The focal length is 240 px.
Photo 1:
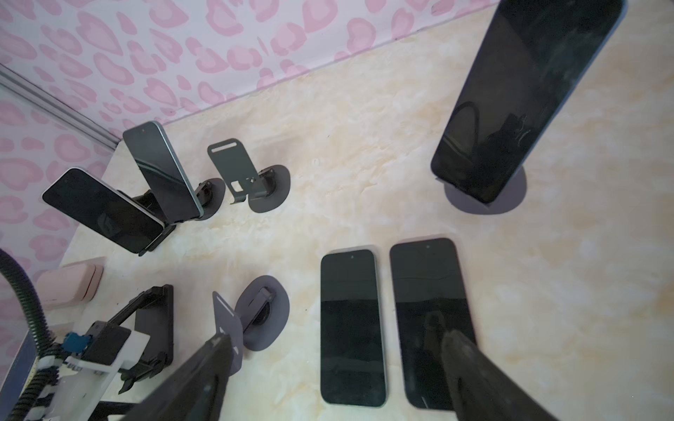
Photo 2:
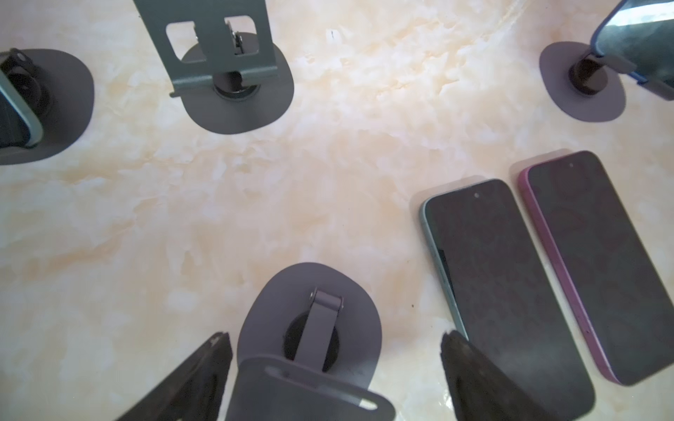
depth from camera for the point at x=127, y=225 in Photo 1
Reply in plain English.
The point at x=127, y=225 in Photo 1 appears at a camera distance of 39.9 cm.
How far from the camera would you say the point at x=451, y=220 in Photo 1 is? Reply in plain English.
The z-distance from the camera to the point at x=451, y=220 in Photo 1 is 27.3 cm.
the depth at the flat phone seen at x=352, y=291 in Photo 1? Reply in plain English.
From the lens, the flat phone seen at x=352, y=291 in Photo 1 is about 27.2 cm away.
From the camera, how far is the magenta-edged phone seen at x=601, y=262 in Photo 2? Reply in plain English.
The distance from the camera to the magenta-edged phone seen at x=601, y=262 in Photo 2 is 16.7 cm.
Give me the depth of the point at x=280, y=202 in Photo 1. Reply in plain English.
The point at x=280, y=202 in Photo 1 is at a depth of 37.5 cm.
